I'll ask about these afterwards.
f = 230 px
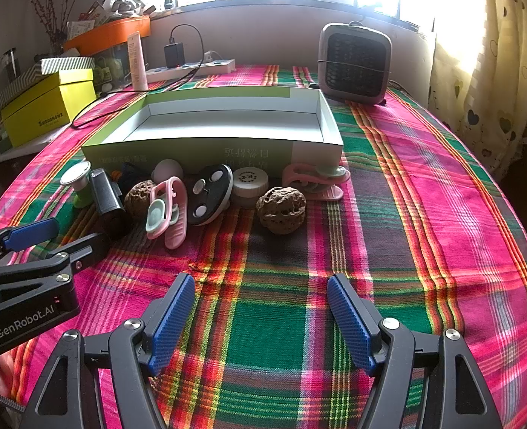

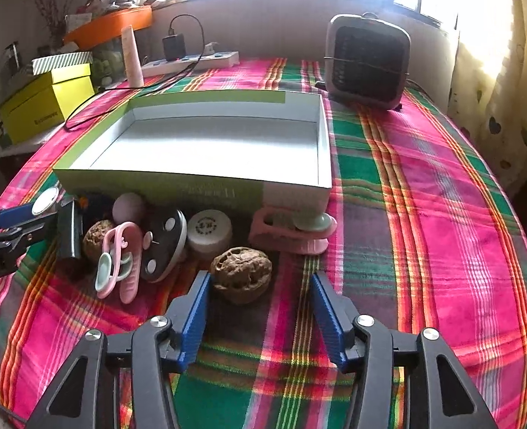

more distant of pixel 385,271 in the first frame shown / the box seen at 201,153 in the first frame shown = The box seen at 201,153 in the first frame shown.
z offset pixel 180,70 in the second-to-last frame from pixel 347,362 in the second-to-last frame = 14.6in.
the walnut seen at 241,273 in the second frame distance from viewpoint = 4.1in.
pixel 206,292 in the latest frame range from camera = 4.1in.
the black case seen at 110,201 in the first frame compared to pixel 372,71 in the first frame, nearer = The black case seen at 110,201 in the first frame.
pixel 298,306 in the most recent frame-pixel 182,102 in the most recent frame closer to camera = Pixel 298,306 in the most recent frame.
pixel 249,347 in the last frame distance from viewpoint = 4.0in.
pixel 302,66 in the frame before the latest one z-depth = 23.1in.
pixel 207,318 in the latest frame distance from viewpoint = 4.4in.
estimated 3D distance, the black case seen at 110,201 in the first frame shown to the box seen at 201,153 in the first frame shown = 3.1in.
